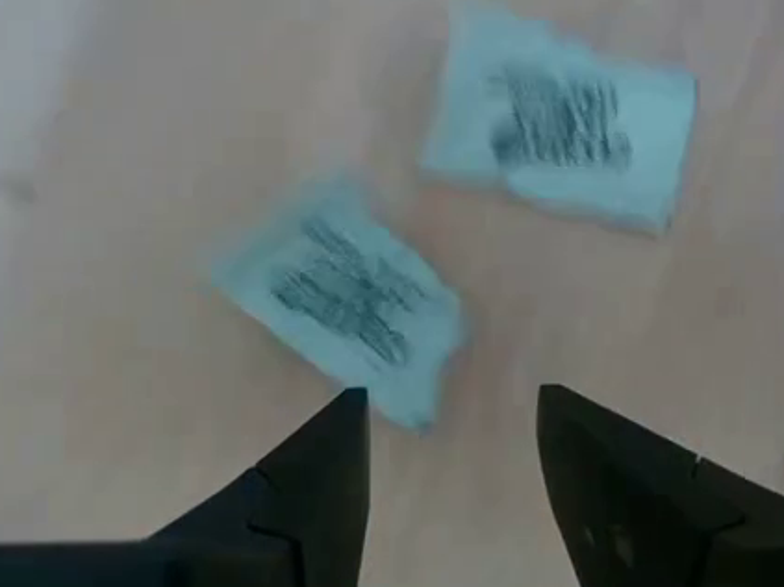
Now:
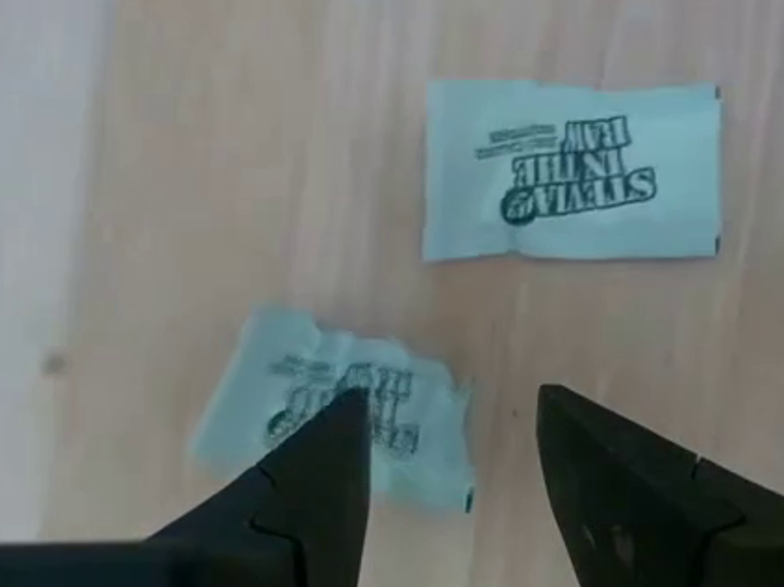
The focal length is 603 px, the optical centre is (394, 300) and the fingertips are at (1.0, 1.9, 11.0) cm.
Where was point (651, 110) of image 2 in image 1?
[637, 83]
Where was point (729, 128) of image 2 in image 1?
[697, 118]
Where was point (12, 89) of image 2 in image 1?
out of view
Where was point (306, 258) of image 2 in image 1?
[312, 145]
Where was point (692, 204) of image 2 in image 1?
[654, 180]
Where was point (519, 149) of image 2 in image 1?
[521, 90]
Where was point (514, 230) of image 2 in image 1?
[503, 164]
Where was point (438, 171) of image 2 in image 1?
[448, 92]
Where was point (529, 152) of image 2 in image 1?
[529, 96]
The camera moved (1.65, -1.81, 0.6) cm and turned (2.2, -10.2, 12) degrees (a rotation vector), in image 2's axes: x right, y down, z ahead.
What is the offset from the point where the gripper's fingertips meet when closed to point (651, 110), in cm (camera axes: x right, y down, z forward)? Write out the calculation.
Match in image 1: (637, 83)
Lens distortion: small
Without the rotation = (637, 83) rotated by (-2.2, 10.2, -12) degrees = (713, 31)
Shift in y = 31 - 110 = -79 px
Pixels from centre = 31 - 300 = -269 px
Depth = (focal length × move down - pixels from centre × move ahead) / shift = (603 × (-1.81) - (-269) × 0.6) / (-79) = (-1091.43 - (-161.4)) / (-79) = -930.03 / (-79) = 11.8 cm
Right of the camera = (x - centre x) × depth / focal length = (651 - 394) × 11.8 / 603 = 5.0 cm
Down from the camera = (y - centre y) × depth / focal length = (110 - 300) × 11.8 / 603 = -3.7 cm
Offset = (right, down, depth) - fingertips = (5.0, -3.7, 11.8) - (1.0, 1.9, 11.0) = (4.0, -5.6, 0.8) cm
If I closed now, would that point be between the fingertips? no
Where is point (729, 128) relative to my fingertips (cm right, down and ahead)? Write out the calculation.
Match in image 1: (697, 118)
Lens distortion: small
Without the rotation = (697, 118) rotated by (-2.2, 10.2, -12) degrees = (791, 49)
Shift in y = 49 - 128 = -79 px
Pixels from centre = 49 - 300 = -251 px
Depth = (focal length × move down - pixels from centre × move ahead) / shift = (603 × (-1.81) - (-251) × 0.6) / (-79) = (-1091.43 - (-150.6)) / (-79) = -940.83 / (-79) = 11.9 cm
Right of the camera = (x - centre x) × depth / focal length = (729 - 394) × 11.9 / 603 = 6.6 cm
Down from the camera = (y - centre y) × depth / focal length = (128 - 300) × 11.9 / 603 = -3.4 cm
Offset = (right, down, depth) - fingertips = (6.6, -3.4, 11.9) - (1.0, 1.9, 11.0) = (5.6, -5.3, 0.9) cm
If I closed now, would that point be between the fingertips? no
